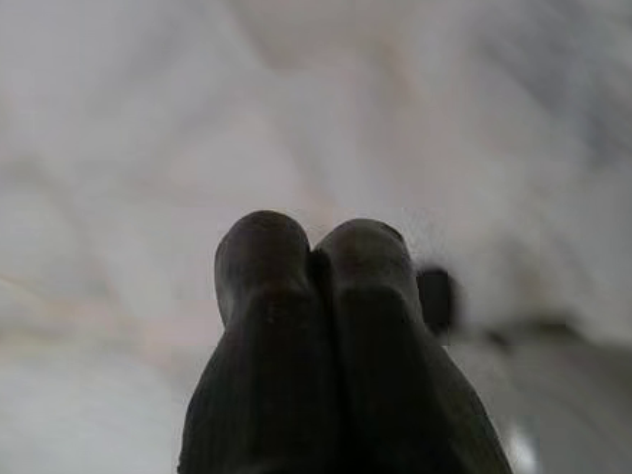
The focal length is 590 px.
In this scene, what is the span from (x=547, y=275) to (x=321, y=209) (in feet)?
0.819

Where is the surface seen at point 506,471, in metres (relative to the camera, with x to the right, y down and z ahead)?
(0.020, 0.025, 0.063)

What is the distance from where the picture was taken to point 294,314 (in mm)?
67

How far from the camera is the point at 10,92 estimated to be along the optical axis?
2.464 feet

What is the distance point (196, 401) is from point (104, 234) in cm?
64.6

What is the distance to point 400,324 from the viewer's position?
0.068 metres

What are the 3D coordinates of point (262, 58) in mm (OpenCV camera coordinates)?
(-62, -205, 658)

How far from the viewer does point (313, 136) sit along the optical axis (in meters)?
0.641

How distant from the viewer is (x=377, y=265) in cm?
8.5

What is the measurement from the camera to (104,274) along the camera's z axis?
65.8 cm

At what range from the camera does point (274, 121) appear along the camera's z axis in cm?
64.5

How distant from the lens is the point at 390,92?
2.117ft

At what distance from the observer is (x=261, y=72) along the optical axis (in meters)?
0.656

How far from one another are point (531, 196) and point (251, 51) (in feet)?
1.156

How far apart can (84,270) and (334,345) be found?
0.663 m

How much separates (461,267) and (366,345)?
585mm

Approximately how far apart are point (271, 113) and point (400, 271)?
581mm

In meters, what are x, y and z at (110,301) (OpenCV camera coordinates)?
(-0.241, 0.076, 0.653)
